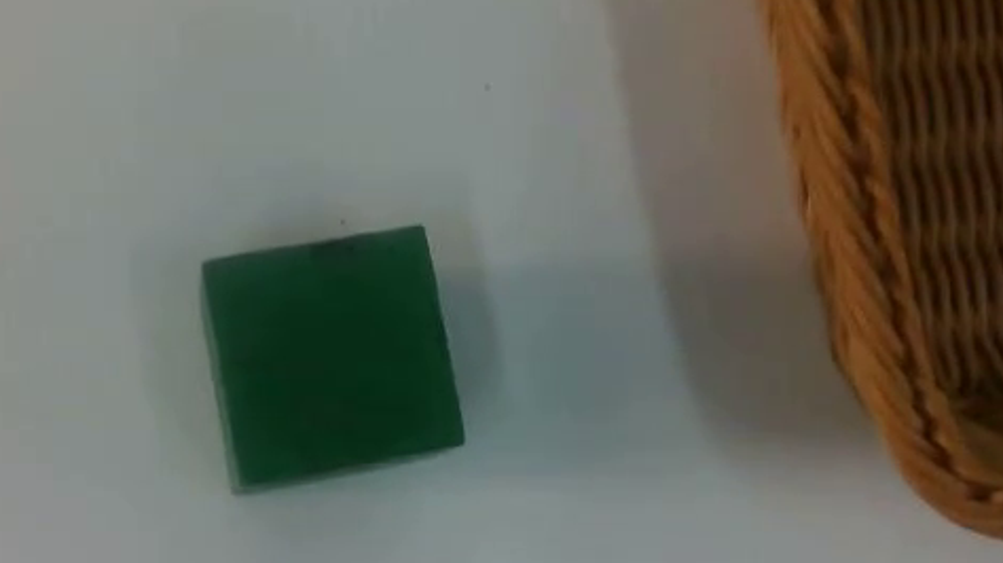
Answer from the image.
[request] 7.9 centimetres: is the green cube seen at (329, 339) wider than that? Return a boolean.
[reply] False
[request] The green cube seen at (329, 339) — depth, in cm? Round it.
[reply] 27 centimetres.
